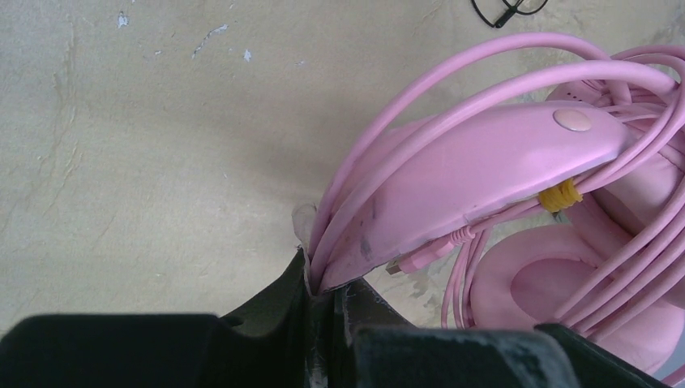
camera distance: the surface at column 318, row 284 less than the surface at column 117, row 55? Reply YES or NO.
YES
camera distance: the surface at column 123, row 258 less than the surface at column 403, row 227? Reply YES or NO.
NO
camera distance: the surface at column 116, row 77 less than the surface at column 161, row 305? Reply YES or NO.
YES
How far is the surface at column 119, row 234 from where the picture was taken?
23.7 cm or so.
